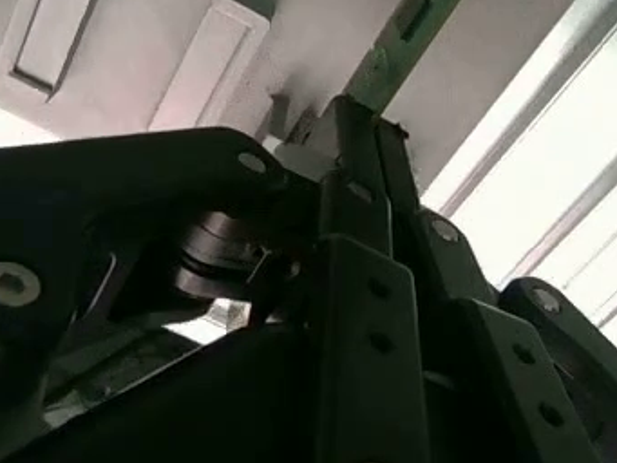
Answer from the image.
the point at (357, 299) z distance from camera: 9.1 centimetres
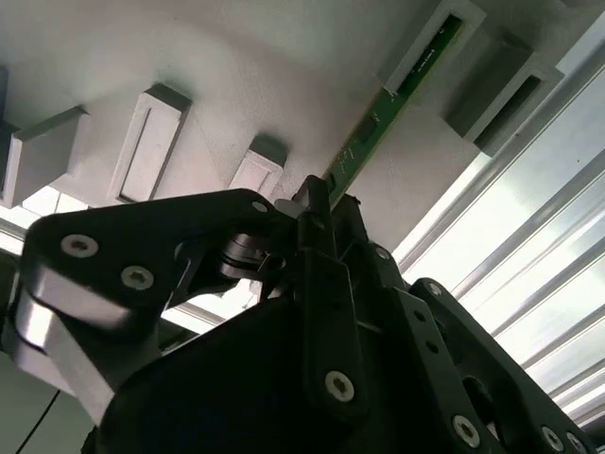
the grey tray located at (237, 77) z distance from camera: 15.3 centimetres
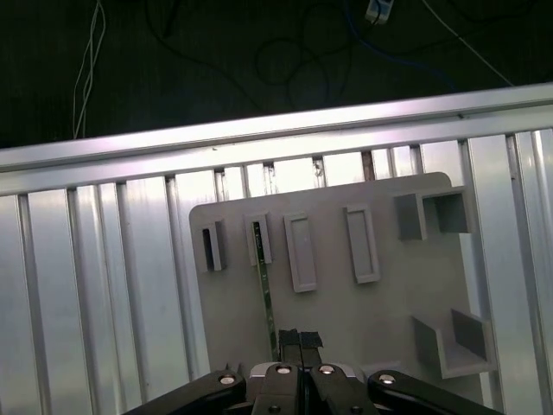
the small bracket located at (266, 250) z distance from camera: 24.4 centimetres
